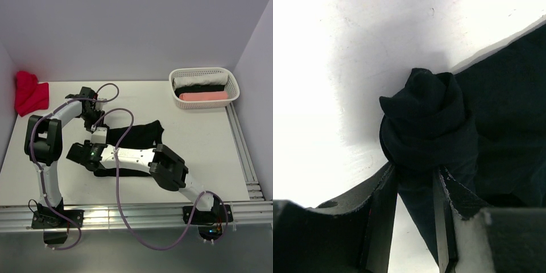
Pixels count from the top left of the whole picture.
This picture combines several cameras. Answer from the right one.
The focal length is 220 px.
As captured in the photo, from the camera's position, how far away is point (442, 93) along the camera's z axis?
13.4cm

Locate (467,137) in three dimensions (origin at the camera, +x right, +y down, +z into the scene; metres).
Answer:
(0.037, 0.001, 0.142)

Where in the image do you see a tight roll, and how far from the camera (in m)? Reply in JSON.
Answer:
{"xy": [425, 119], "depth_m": 0.129}

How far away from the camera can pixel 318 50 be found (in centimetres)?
11.6

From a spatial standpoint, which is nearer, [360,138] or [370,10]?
[370,10]

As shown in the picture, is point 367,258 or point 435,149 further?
point 435,149

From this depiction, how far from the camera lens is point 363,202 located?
0.251 feet

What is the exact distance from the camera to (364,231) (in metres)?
0.066

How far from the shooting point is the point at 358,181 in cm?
17.4

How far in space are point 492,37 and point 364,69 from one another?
0.262 feet

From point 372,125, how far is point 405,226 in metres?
0.124

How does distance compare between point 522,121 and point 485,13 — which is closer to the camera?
point 485,13

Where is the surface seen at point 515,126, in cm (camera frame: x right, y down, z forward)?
(8.4, -0.8, 17.2)

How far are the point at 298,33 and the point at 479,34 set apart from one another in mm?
98

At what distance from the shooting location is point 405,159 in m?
0.137

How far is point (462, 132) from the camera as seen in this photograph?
138mm

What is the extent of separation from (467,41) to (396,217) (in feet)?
0.536

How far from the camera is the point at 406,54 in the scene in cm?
12.7
